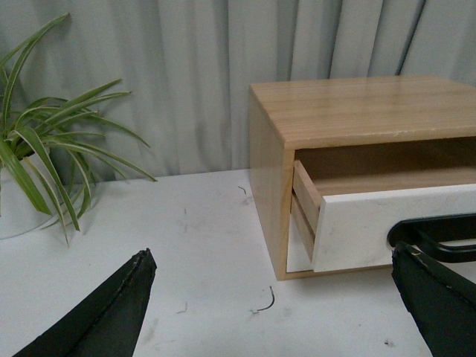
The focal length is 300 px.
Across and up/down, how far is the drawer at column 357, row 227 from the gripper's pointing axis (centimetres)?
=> Right 8.9 cm / down 8.3 cm
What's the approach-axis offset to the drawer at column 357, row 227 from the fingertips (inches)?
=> ~4.5 in
